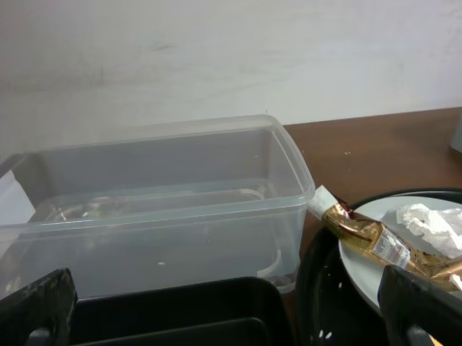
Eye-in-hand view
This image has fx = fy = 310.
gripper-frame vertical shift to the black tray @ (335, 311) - 15 cm down
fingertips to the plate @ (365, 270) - 24 cm
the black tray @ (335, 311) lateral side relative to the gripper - right
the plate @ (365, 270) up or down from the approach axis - down
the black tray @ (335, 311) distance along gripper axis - 12 cm
